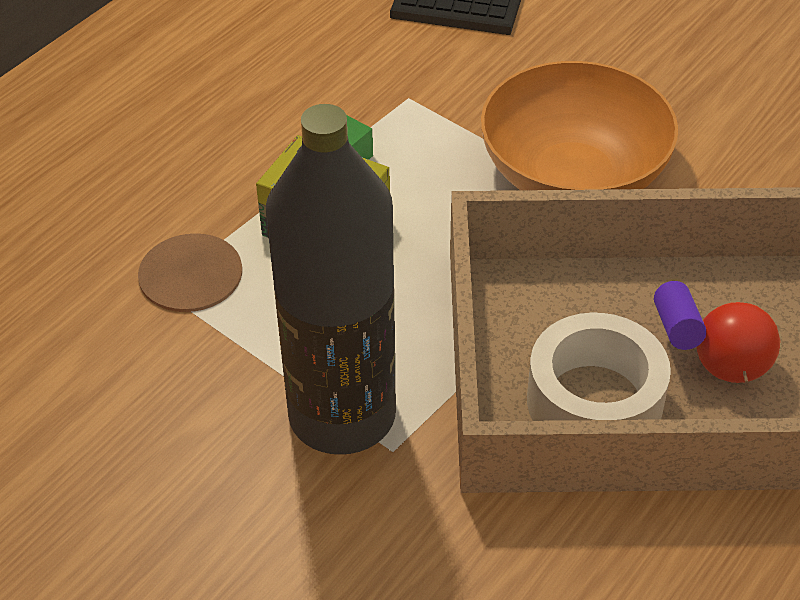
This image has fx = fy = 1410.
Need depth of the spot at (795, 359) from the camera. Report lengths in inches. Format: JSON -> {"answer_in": 46.2}
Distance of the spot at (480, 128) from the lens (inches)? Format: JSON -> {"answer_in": 54.2}
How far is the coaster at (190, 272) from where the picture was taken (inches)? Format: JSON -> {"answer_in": 49.0}
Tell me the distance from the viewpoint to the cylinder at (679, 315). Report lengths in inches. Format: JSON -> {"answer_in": 44.1}
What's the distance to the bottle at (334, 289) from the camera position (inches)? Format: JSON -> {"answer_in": 38.3}
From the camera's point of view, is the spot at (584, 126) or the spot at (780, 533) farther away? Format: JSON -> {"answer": "spot at (584, 126)"}
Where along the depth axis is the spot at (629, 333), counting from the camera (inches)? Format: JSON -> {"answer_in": 44.5}
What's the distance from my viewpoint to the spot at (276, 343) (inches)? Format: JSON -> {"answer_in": 47.0}
